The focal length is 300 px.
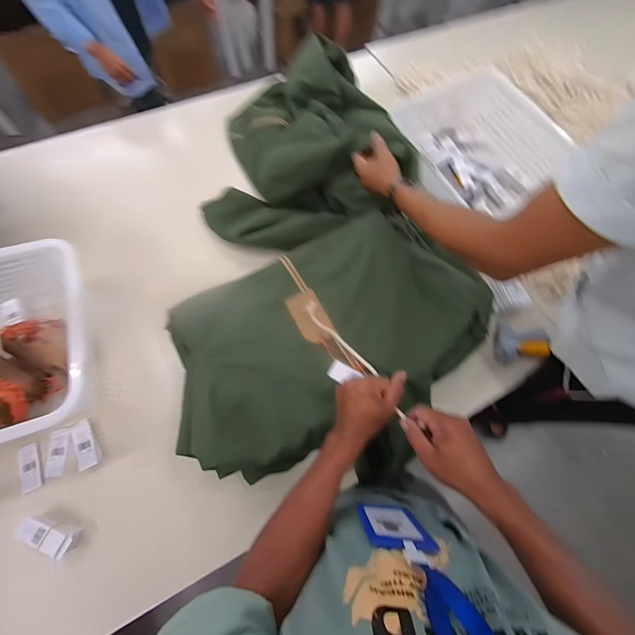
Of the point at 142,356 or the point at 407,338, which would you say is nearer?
the point at 407,338

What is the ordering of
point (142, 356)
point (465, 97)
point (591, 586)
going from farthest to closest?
point (465, 97)
point (142, 356)
point (591, 586)

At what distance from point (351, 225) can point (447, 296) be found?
0.24 meters

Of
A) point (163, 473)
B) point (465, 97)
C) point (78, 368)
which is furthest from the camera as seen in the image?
point (465, 97)

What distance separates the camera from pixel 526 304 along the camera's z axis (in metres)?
0.72

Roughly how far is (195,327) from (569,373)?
65.9cm

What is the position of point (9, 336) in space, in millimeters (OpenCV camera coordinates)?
(-593, 36, 571)

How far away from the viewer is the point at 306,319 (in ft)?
1.86

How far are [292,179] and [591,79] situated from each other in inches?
42.96

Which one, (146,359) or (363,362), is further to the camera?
(146,359)

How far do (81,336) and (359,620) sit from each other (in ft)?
1.94

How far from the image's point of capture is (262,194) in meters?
0.79

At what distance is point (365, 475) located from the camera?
23.74 inches

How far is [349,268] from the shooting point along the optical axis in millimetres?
595

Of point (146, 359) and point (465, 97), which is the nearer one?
point (146, 359)

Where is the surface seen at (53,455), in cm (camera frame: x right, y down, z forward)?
(-50.3, 26.2, 56.6)

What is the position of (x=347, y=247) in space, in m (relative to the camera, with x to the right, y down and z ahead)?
(0.062, -0.144, 0.618)

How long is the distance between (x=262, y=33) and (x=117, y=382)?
97.60 inches

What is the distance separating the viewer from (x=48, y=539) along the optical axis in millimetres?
491

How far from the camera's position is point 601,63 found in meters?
1.03

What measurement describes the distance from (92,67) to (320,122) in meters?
0.98

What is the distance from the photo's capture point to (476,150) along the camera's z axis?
0.93 metres

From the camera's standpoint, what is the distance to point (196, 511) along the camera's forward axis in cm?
62.6
